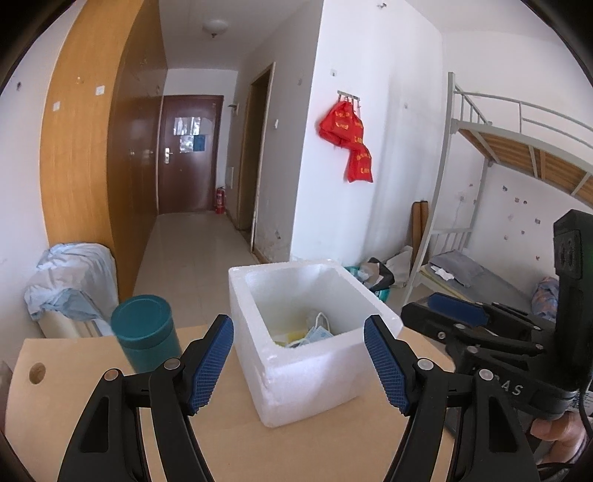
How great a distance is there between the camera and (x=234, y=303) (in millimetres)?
284

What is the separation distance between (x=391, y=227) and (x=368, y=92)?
1275mm

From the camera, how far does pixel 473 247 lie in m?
1.72

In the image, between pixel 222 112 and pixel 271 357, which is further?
pixel 222 112

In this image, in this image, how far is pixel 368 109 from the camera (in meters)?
1.40

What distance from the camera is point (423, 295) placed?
1799 millimetres

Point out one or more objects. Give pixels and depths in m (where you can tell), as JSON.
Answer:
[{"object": "teal canister", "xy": [146, 332], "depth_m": 0.202}, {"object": "wooden table", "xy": [93, 356]}, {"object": "white foam box", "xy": [282, 375], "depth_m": 0.183}]

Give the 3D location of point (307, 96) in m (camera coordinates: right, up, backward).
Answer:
(0.060, 1.057, -1.224)

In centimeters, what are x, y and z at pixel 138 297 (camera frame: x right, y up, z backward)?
(-21.2, -5.3, -24.7)

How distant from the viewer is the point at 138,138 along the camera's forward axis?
1589 mm

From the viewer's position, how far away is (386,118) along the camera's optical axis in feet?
4.93

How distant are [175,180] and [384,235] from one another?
10.398 feet

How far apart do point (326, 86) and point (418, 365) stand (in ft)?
5.35

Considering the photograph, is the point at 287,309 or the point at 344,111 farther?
the point at 344,111

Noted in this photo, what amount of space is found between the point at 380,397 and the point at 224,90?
4086 millimetres

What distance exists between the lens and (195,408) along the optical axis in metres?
0.06

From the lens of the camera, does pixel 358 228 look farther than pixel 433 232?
Yes

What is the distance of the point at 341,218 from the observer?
1.74 meters
